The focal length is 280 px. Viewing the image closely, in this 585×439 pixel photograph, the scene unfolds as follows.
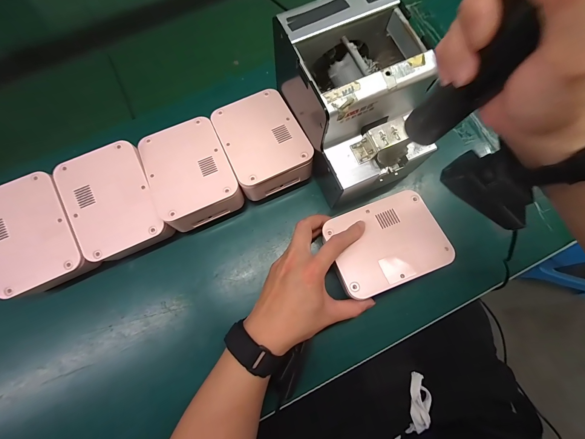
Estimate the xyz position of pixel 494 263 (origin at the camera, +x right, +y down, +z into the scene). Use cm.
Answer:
(24.6, 5.3, 33.4)

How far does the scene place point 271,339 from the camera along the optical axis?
0.892ft

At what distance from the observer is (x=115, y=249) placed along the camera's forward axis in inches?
12.81

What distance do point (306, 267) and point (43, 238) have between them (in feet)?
0.98

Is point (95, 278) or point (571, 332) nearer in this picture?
point (95, 278)

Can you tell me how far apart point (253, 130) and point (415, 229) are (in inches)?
9.10

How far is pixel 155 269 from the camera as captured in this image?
367 mm

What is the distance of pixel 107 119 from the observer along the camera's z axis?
23.73 inches

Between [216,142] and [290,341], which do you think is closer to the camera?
[290,341]

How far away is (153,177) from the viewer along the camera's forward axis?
13.17 inches

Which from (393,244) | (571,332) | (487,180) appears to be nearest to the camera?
(487,180)

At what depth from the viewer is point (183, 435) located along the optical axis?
10.56 inches

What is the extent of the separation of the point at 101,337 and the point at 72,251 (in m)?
0.11

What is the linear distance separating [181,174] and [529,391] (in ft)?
4.58

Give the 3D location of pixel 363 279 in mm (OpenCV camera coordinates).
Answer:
(78, 66, 304)

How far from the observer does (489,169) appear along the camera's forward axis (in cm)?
20.7

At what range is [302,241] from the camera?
0.31 metres

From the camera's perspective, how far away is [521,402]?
40.3cm

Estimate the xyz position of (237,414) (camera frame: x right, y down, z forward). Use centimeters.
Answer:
(-5.5, 19.6, 27.8)

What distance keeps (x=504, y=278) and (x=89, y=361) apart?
510 millimetres

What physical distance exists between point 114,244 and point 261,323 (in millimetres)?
199

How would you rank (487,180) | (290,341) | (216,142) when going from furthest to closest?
(216,142) → (290,341) → (487,180)
